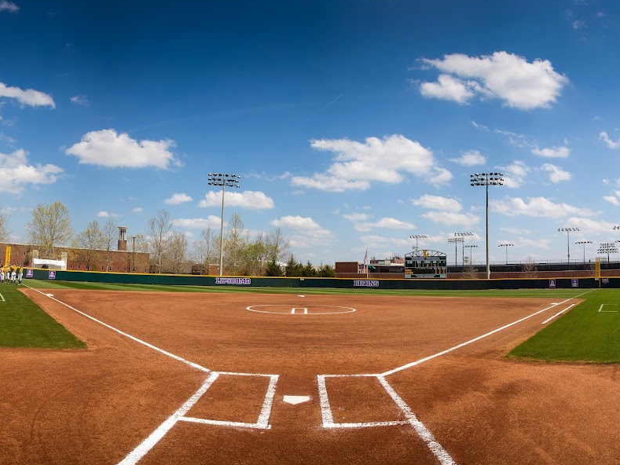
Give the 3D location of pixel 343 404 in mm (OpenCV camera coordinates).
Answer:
(490, 2578, 6821)

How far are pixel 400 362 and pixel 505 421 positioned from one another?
4218 mm

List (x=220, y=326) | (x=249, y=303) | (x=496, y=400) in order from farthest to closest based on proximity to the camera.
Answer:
(x=249, y=303)
(x=220, y=326)
(x=496, y=400)

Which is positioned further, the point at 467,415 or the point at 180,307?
the point at 180,307

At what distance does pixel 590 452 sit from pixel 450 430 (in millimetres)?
1476

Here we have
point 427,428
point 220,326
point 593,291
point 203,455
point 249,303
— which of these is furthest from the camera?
point 593,291

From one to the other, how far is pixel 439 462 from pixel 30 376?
6.98 metres

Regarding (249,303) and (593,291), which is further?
(593,291)

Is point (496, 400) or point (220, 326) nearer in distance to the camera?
point (496, 400)

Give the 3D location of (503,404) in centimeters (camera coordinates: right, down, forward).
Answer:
(287, 256, 684)

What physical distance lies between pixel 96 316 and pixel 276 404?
14.2m

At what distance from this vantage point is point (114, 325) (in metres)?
15.5

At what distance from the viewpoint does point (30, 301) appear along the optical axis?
2270cm

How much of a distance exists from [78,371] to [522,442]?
7518 millimetres

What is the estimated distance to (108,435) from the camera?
17.2 feet

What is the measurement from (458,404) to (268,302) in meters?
23.5

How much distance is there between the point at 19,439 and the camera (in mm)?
5042

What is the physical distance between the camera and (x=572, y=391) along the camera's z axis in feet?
24.8

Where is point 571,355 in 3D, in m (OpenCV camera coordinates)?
(6.02, 2.84, 10.64)

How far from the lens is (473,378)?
861cm

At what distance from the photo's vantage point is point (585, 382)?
8164mm

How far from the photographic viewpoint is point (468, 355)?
1122 centimetres

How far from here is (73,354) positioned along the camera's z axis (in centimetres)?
1006
